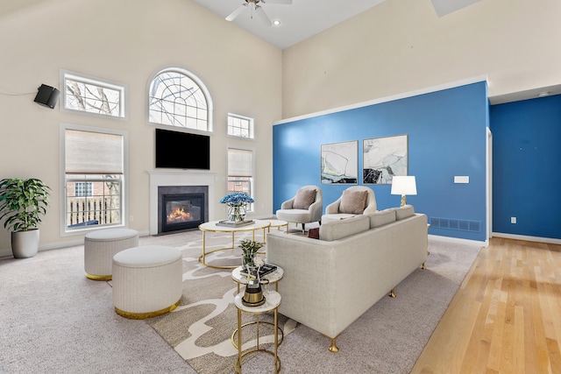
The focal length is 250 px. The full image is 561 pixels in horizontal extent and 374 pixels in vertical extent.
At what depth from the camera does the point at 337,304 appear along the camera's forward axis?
63.4 inches

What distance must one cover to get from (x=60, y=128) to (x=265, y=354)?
475cm

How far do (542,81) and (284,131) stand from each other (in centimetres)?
542

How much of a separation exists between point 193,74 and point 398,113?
4.66 metres

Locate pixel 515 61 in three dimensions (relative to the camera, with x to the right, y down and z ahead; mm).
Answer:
(4234, -2255, 4520)

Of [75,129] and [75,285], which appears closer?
[75,285]

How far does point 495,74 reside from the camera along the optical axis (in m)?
4.67

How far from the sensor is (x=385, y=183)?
5465mm

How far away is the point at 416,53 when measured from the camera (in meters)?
5.62

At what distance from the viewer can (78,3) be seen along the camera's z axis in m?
4.23

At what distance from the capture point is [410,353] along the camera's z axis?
160 centimetres

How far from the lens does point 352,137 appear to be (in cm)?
600

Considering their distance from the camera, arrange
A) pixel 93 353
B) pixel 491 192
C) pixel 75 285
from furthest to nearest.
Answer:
pixel 491 192, pixel 75 285, pixel 93 353

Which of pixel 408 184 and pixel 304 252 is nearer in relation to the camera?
pixel 304 252

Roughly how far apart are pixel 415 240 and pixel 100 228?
5.10 m

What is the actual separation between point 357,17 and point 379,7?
586mm

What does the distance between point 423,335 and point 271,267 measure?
1.19 m

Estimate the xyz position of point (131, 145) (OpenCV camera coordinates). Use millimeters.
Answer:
(-2896, -798, 4867)

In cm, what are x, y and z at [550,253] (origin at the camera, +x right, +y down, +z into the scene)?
(420, 103, 390)

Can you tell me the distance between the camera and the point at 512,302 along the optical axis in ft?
7.57

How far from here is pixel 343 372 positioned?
1.42m

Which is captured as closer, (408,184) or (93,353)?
(93,353)

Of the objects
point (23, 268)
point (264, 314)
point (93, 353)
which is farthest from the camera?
point (23, 268)
